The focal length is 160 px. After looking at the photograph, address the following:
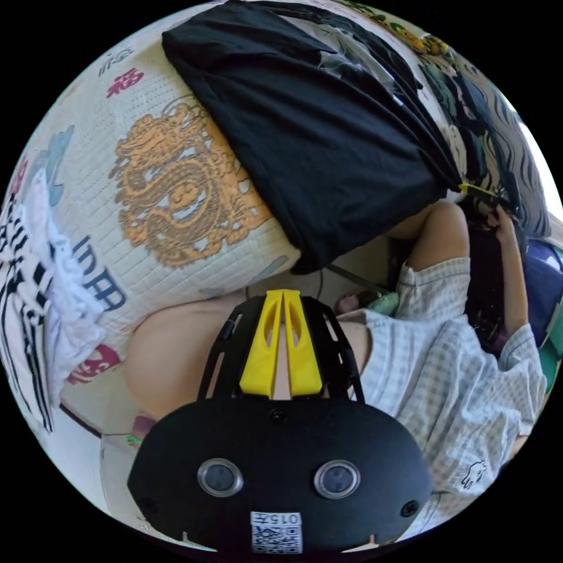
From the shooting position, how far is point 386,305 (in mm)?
352

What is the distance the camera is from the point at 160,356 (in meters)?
0.165

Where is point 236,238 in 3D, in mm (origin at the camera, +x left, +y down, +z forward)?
(53, -55, 177)

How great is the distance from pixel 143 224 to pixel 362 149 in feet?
1.009

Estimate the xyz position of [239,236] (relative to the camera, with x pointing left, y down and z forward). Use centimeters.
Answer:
(4.9, -5.8, 17.7)

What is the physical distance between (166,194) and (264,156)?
0.113m

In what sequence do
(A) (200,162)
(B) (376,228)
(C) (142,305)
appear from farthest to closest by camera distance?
1. (B) (376,228)
2. (C) (142,305)
3. (A) (200,162)

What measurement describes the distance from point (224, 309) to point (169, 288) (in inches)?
3.40

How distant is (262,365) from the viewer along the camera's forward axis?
6.9 cm

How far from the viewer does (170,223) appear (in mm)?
141

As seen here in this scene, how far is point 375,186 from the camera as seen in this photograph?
0.214 meters

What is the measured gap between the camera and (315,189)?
7.30 inches

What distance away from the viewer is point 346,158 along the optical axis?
0.589 ft

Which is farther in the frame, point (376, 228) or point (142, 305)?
point (376, 228)

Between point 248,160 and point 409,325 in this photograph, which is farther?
point 409,325

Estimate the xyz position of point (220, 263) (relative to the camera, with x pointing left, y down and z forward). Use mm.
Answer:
(74, -28, 186)

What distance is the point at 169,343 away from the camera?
0.176 metres

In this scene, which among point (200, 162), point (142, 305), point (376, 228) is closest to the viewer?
point (200, 162)

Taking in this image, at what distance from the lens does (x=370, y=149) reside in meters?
0.184

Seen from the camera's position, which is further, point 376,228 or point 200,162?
point 376,228

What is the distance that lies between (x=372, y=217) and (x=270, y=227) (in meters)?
0.184

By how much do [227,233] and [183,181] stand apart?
7.6 cm

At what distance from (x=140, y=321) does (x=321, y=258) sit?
11.26 inches
